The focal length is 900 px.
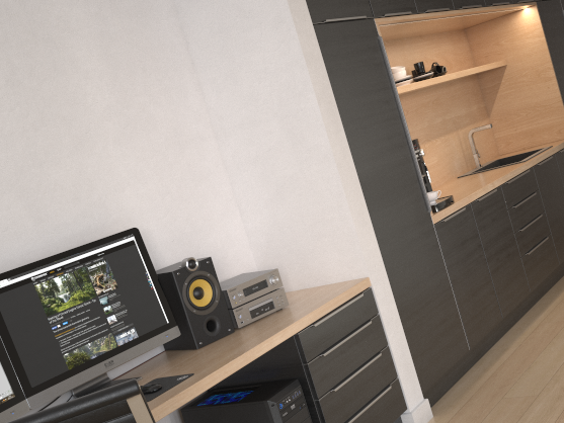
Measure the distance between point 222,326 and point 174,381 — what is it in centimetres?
55

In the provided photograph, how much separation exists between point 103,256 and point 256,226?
41.1 inches

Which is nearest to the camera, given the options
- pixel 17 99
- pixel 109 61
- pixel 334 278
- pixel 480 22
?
pixel 17 99

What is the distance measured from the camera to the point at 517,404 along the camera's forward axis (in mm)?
3992

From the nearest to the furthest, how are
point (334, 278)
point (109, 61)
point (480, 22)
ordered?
point (109, 61) < point (334, 278) < point (480, 22)

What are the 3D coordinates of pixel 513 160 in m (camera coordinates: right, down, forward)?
(1.72, -0.38, 6.59)

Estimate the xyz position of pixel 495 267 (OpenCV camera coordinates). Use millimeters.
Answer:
(1232, 324, 5117)

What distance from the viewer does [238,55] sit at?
4119mm

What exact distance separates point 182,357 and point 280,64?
54.2 inches

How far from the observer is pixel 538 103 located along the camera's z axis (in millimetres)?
6785

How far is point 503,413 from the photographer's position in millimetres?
3935

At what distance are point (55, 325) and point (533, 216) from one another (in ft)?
11.6

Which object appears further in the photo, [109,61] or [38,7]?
[109,61]

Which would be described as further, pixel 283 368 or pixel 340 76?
pixel 340 76

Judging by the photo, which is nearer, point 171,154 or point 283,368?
point 283,368

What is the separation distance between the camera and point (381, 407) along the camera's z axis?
152 inches

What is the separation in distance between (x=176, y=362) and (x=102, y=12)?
152 cm

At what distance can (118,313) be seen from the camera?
3.37 metres

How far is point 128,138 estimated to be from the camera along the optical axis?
3832 millimetres

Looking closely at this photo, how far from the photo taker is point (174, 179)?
4.01 m

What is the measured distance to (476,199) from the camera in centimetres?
511

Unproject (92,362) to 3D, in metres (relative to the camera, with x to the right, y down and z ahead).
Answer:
(-0.67, 0.54, 3.23)

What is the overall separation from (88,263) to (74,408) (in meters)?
1.28
